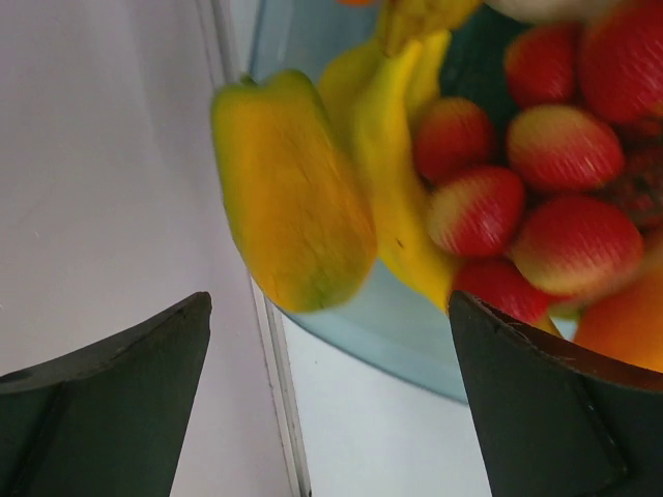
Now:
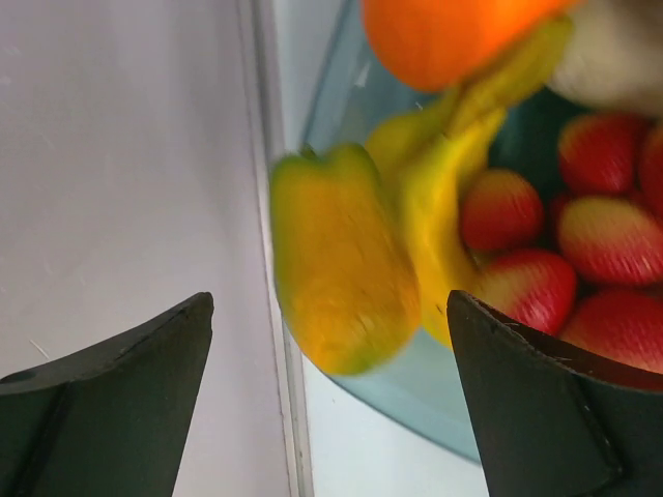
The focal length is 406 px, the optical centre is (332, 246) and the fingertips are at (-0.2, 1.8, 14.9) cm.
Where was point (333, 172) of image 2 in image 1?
[272, 97]
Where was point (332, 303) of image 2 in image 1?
[280, 231]
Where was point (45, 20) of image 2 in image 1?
out of view
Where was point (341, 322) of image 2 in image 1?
[291, 250]
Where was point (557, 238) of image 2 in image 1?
[506, 152]
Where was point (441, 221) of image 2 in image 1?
[393, 149]
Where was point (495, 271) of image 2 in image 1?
[444, 189]
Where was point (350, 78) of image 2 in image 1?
[293, 8]
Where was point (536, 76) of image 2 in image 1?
out of view
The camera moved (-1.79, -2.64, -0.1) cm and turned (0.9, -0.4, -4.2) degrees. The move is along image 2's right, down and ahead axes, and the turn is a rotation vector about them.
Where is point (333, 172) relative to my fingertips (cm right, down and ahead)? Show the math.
Same point in image 1: (272, 97)
Lens distortion: small
Without the rotation = (272, 97) rotated by (-0.9, 0.4, 4.2) degrees = (286, 100)
Disparity in y = 100 − 172 = -72 px
Pixels from centre = 100 − 246 = -146 px
Depth = (focal length × move down − pixels from centre × move ahead) ÷ disparity = (406 × (-2.64) − (-146) × (-0.1)) ÷ (-72) = (-1071.84 − 14.6) ÷ (-72) = -1086.44 ÷ (-72) = 15.1 cm
Right of the camera = (x − centre x) × depth ÷ focal length = (333 − 332) × 15.1 ÷ 406 = 0.0 cm
Down from the camera = (y − centre y) × depth ÷ focal length = (172 − 246) × 15.1 ÷ 406 = -2.8 cm
From the fingertips = (right, down, depth) − fingertips = (0.0, -2.8, 15.1) − (-0.2, 1.8, 14.9) = (0.2, -4.6, 0.2) cm
Between the fingers? no
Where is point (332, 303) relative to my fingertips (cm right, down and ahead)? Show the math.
Same point in image 1: (280, 231)
Lens distortion: small
Without the rotation = (280, 231) rotated by (-0.9, 0.4, 4.2) degrees = (284, 234)
Disparity in y = 234 − 303 = -69 px
Pixels from centre = 234 − 246 = -12 px
Depth = (focal length × move down − pixels from centre × move ahead) ÷ disparity = (406 × (-2.64) − (-12) × (-0.1)) ÷ (-69) = (-1071.84 − 1.2) ÷ (-69) = -1073.04 ÷ (-69) = 15.6 cm
Right of the camera = (x − centre x) × depth ÷ focal length = (332 − 332) × 15.6 ÷ 406 = 0.0 cm
Down from the camera = (y − centre y) × depth ÷ focal length = (303 − 246) × 15.6 ÷ 406 = 2.2 cm
From the fingertips = (right, down, depth) − fingertips = (0.0, 2.2, 15.6) − (-0.2, 1.8, 14.9) = (0.2, 0.4, 0.7) cm
Between the fingers? yes
